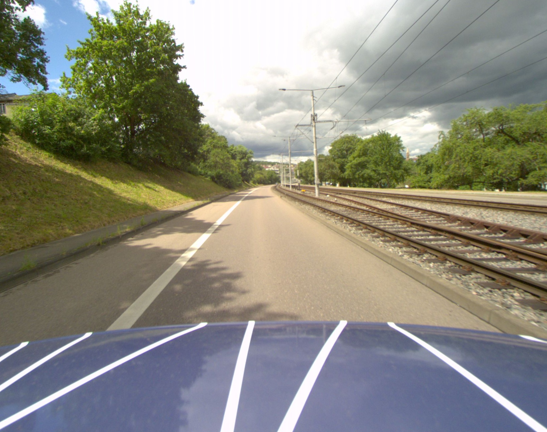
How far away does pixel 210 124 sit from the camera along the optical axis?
62251 millimetres

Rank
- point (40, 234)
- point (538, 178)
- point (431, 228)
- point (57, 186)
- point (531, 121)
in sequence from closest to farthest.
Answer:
1. point (40, 234)
2. point (431, 228)
3. point (57, 186)
4. point (538, 178)
5. point (531, 121)

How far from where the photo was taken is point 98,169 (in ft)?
57.1

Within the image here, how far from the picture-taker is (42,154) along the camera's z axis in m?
13.9

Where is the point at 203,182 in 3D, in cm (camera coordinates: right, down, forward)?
(-1069, -508, 3938)

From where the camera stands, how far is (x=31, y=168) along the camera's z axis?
39.0 feet

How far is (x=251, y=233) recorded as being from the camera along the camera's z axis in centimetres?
927

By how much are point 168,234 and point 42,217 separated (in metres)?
4.02

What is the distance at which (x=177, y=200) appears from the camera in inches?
771

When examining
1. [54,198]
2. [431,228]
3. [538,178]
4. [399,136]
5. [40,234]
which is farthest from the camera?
[399,136]

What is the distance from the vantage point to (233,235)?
8.78 metres

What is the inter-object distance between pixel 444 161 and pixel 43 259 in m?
38.9

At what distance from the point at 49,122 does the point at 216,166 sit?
3310 cm

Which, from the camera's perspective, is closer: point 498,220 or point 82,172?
point 498,220

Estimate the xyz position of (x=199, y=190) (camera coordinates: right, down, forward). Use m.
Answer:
(-8.74, -3.06, 30.87)

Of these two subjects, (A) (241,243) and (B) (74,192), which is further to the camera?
(B) (74,192)

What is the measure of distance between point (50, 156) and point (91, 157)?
3.65 meters

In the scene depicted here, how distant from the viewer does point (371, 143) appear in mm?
62187

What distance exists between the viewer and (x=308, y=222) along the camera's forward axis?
37.9 ft

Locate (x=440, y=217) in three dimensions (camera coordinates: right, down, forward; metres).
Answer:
(6.15, 0.00, 10.76)

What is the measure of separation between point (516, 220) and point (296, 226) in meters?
7.39

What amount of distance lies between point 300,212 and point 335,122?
15933 mm

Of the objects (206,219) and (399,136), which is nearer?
(206,219)
